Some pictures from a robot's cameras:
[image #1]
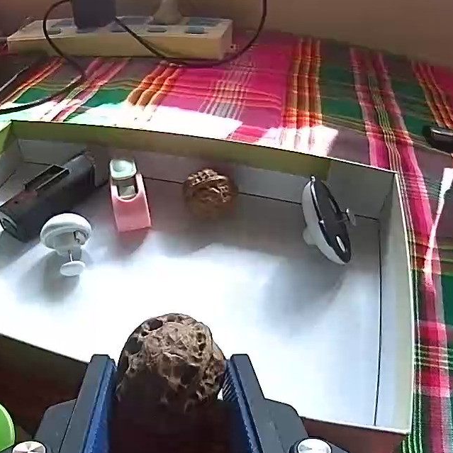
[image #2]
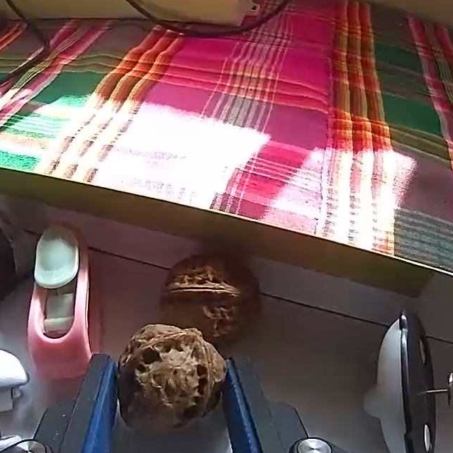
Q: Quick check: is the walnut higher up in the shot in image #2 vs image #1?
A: No.
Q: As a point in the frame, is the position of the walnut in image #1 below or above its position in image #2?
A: Above.
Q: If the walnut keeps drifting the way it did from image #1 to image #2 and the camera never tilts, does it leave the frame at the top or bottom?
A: Bottom.
